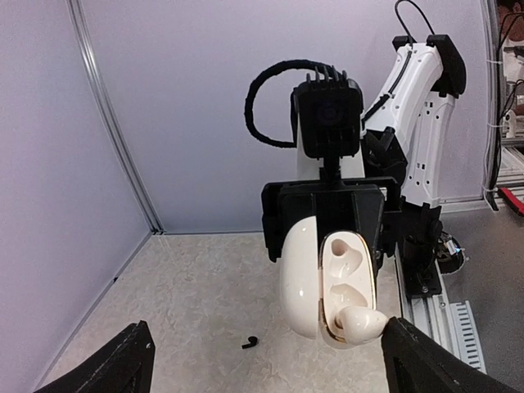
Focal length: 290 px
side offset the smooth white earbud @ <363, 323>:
3.5 cm to the right
